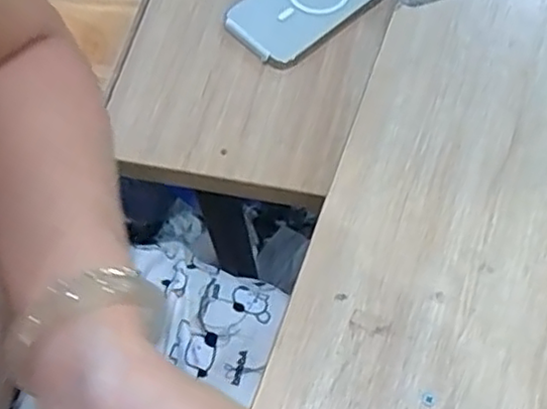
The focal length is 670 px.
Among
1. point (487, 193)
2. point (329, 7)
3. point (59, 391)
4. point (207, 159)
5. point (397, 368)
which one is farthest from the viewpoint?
point (329, 7)

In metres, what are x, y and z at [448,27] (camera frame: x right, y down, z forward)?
(0.137, -0.137, 0.528)

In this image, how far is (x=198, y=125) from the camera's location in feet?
1.781

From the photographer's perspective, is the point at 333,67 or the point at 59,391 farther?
the point at 333,67

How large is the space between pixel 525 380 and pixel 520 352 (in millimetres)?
18

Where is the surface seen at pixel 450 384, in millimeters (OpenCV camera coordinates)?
(106, 108, 391)

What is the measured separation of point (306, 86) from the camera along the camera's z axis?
0.558m

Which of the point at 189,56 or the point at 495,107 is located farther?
the point at 189,56

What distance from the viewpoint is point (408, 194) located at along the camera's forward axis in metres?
0.456

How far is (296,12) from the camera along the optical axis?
0.584 metres

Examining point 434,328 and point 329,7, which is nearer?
point 434,328

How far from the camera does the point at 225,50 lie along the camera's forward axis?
1.883 feet

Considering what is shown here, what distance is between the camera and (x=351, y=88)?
55.8cm

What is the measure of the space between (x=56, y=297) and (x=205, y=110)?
0.969 ft

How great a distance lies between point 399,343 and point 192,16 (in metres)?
0.339

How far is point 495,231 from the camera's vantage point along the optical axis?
1.425 feet

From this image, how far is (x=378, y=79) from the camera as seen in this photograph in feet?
1.651

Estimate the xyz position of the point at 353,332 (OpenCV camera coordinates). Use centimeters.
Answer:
(5.0, 8.0, 41.1)

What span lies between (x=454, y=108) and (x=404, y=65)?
53mm

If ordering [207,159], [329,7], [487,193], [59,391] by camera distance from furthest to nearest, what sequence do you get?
[329,7] > [207,159] > [487,193] > [59,391]

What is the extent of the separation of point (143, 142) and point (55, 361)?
0.937 feet

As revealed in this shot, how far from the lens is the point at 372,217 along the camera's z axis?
44.4 centimetres
